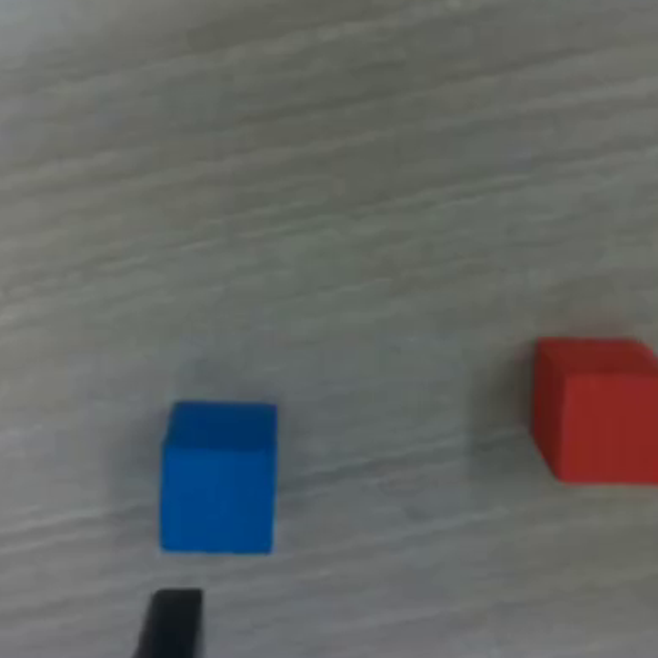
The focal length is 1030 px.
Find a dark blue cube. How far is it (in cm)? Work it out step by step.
Position in the image: (217, 489)
Opposite edges: (216, 552), (221, 403)
Span in the image = √((221 − 216)² + (552 − 403)²) = 149 px
Actual span ≈ 3.5 cm
Distance = focal length × actual span / span in the image = 1030 × 3.5 / 149 = 24.2 cm
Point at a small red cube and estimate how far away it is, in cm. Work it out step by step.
Position in the image: (604, 396)
Opposite edges: (606, 339), (606, 482)
Span in the image = 482 − 339 = 143 px
Actual span ≈ 3.4 cm
Distance = focal length × actual span / span in the image = 1030 × 3.4 / 143 = 24.5 cm
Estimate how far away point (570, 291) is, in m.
0.25
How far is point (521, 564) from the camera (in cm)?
26.2
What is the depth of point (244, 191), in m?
0.24
